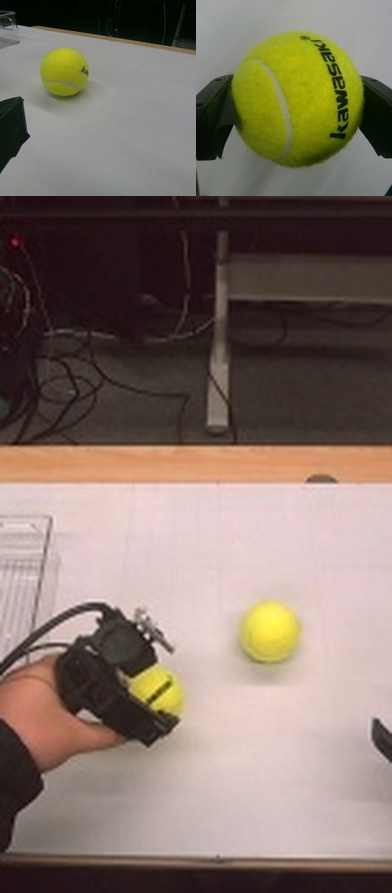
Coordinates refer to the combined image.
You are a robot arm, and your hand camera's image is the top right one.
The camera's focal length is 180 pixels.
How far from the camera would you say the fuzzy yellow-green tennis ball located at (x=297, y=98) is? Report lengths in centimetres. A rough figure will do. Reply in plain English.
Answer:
The range from the camera to the fuzzy yellow-green tennis ball located at (x=297, y=98) is 6 cm.
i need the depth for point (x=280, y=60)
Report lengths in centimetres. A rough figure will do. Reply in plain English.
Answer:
In this image, the depth of point (x=280, y=60) is roughly 6 cm.
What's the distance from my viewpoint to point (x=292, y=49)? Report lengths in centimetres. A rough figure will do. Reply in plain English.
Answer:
In this image, the depth of point (x=292, y=49) is roughly 6 cm.
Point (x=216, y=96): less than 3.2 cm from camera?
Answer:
no
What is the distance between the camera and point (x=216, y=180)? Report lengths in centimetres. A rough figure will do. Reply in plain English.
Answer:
The distance between the camera and point (x=216, y=180) comes out to 15 cm.
